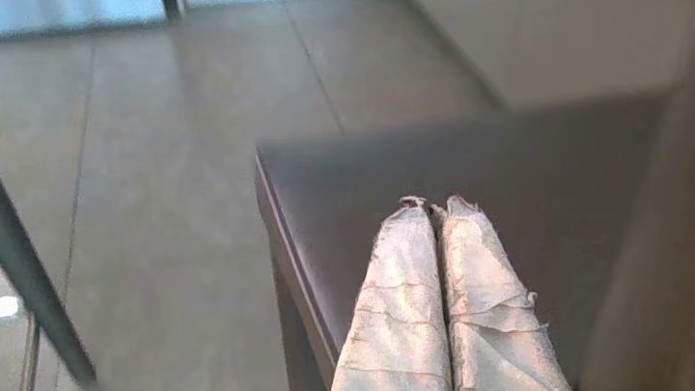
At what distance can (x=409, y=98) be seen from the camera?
1637 millimetres

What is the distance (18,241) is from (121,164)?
0.695 meters

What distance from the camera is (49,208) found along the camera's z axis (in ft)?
4.373

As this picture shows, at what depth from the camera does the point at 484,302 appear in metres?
0.097

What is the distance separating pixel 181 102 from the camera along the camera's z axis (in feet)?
5.482

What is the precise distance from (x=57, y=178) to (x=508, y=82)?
1.029m

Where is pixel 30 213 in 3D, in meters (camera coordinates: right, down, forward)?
(-0.653, 0.040, 1.320)

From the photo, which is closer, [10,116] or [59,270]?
[59,270]

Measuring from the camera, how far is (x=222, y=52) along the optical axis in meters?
1.904

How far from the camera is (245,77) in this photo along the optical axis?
69.68 inches

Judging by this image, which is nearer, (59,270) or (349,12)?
(59,270)

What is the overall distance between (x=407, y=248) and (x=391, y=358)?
2.7 cm

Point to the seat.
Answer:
(531, 154)

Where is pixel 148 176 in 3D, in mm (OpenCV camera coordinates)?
(-438, -39, 1413)

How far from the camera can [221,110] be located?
64.19 inches

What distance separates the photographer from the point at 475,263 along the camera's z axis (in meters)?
0.105

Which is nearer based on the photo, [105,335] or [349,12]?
[105,335]

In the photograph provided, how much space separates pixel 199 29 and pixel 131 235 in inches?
38.61
